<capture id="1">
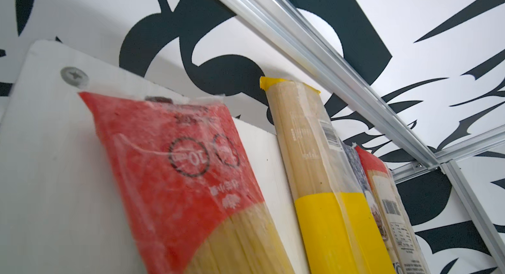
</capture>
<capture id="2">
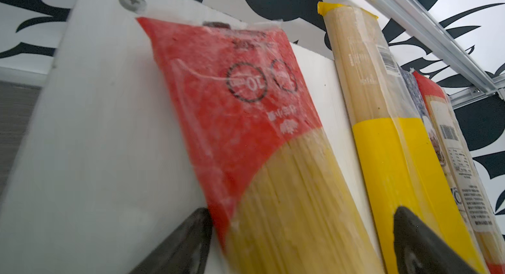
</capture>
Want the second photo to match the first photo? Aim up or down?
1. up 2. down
1
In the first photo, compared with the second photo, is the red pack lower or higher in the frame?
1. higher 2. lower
2
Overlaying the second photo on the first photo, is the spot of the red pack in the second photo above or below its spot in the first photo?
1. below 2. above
2
